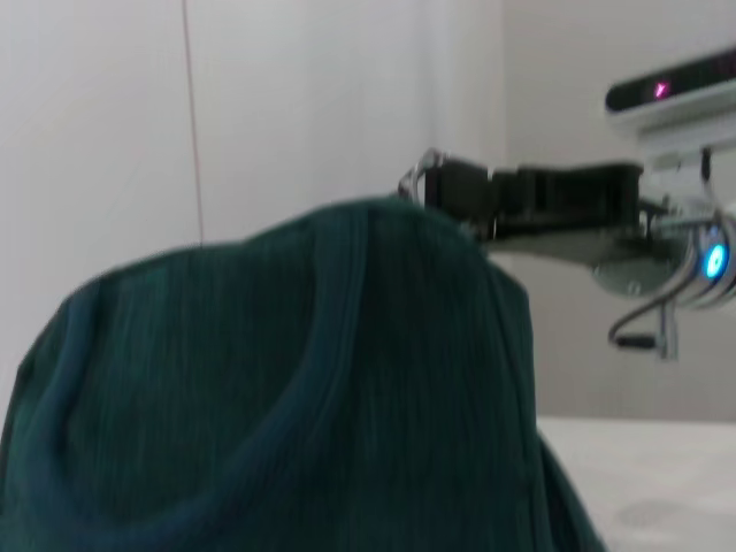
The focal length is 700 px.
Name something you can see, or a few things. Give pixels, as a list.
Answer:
- bag [289,392]

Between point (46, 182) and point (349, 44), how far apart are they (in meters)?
0.516

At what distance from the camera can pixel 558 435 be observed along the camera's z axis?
71.6 cm

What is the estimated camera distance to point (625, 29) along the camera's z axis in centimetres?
149.9

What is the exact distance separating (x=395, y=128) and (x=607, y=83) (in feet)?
2.333

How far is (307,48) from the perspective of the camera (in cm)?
81.7

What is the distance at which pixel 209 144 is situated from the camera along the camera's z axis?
655 millimetres

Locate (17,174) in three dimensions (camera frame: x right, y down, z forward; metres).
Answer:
(-0.231, -0.071, 0.478)

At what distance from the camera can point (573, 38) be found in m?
1.540

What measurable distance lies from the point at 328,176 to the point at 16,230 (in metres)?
0.429

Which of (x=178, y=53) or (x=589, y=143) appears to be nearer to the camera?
(x=178, y=53)

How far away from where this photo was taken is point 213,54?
66.5 cm

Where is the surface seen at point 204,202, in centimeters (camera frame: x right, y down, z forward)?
(-14.4, -7.0, 64.6)

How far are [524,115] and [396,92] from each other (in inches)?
25.32

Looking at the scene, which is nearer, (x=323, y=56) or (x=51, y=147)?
(x=51, y=147)

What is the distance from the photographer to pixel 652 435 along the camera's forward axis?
716 mm

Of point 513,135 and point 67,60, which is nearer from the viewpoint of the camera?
point 67,60

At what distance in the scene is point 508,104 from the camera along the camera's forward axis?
1.597 m
